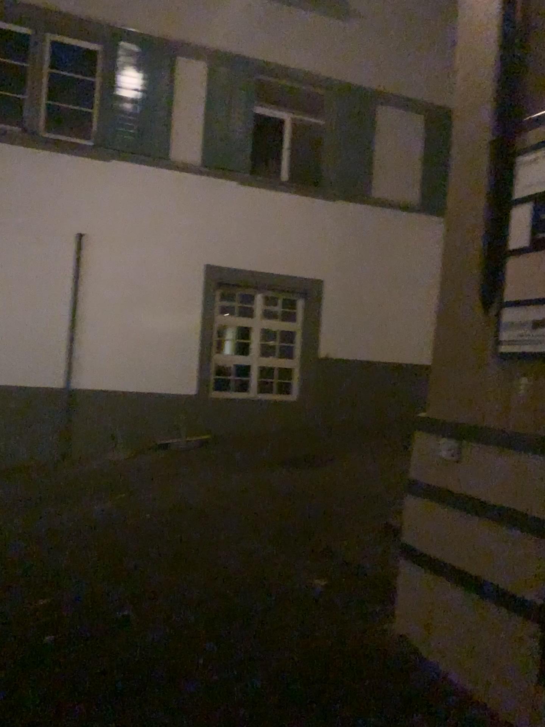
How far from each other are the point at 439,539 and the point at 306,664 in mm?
913

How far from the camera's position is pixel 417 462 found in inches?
131

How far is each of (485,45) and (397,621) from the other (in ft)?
10.2

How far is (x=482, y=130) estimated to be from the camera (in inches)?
124

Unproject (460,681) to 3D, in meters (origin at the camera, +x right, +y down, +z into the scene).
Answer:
(0.88, 1.53, 2.84)

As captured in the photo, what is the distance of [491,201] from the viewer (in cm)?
302

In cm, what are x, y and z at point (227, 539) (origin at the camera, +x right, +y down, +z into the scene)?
(-35, 144, 474)

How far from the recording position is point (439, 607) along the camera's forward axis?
3.03 metres

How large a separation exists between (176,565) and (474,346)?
2593 millimetres

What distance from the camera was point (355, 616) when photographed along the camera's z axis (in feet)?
11.4

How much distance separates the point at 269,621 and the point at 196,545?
1333mm

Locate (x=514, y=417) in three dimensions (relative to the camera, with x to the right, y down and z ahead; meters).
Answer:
(1.11, 0.28, 2.78)

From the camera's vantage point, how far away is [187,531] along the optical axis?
4.94m

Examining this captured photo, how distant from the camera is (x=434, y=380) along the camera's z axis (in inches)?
129

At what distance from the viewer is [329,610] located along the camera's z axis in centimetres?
356

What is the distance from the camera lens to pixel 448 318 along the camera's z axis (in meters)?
3.23
